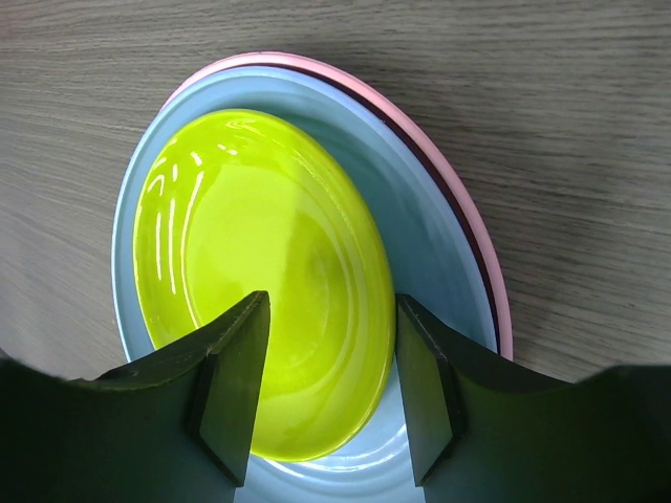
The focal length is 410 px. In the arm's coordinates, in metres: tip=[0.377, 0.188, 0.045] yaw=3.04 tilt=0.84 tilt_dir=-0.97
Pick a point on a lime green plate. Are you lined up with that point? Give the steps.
Lime green plate: pixel (261, 262)
Spot straight below the gripper: (335, 297)
Gap right in the picture ≈ -0.040 m
Gap up in the picture ≈ 0.006 m
Picture right, in the arm's axes = (cos(yaw), sin(yaw)) = (cos(3.04), sin(3.04)) = (-0.995, 0.101)
Picture up, in the arm's axes = (-sin(yaw), cos(yaw)) = (-0.101, -0.995)
Move = gap right × picture right + gap up × picture up = -0.040 × (-0.995, 0.101) + 0.006 × (-0.101, -0.995) = (0.039, -0.010) m
New position = tip + move = (0.377, 0.188) + (0.039, -0.010) = (0.416, 0.178) m
Length of the move = √(0.039² + (-0.010)²) = 0.040 m
Lined up (within 0.02 m)? 0.040 ≥ 0.02, so no
